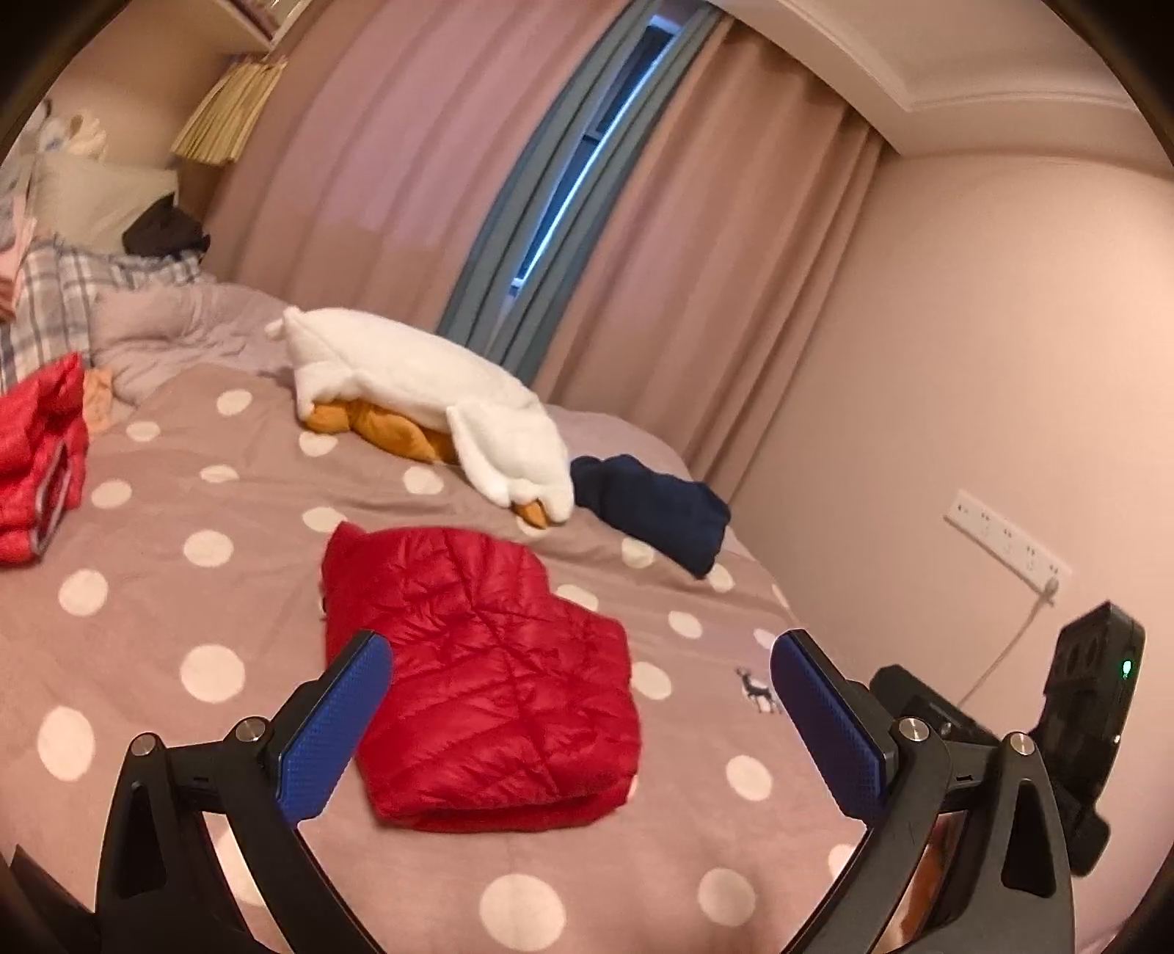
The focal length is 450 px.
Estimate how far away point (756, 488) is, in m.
1.662
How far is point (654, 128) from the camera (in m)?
1.099
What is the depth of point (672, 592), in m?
0.804
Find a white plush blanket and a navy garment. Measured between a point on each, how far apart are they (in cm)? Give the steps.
White plush blanket: at (434, 397), depth ≈ 71.2 cm
Navy garment: at (654, 507), depth ≈ 82.8 cm
Gap in the image plane ≈ 42.2 cm
Depth gap = 82.8 − 71.2 = 11.6 cm
Total distance = √(gap in the image plane² + depth gap²) = √(42.2² + 11.6²) = 43.8 cm
